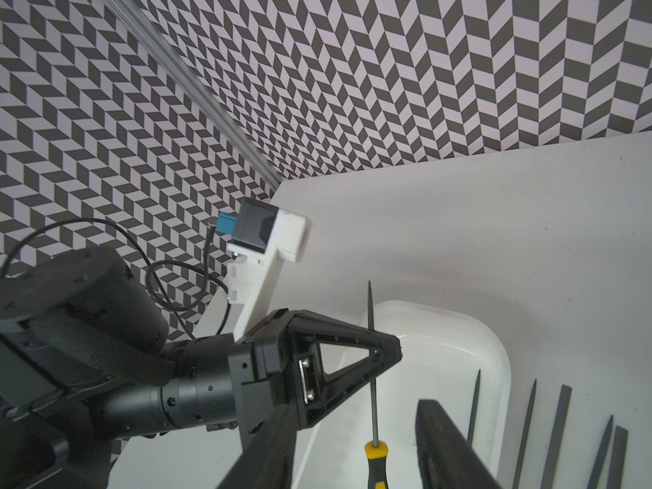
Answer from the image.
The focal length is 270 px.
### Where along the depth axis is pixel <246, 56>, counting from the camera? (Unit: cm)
The depth is 50.7 centimetres.

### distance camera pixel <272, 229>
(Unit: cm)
It's 17.5 centimetres away.

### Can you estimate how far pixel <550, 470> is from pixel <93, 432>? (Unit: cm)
About 34.3 centimetres, straight-line.

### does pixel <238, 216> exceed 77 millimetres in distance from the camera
Yes

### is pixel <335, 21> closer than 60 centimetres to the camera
Yes

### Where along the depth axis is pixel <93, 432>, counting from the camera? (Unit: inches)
Estimated at 6.5 inches.

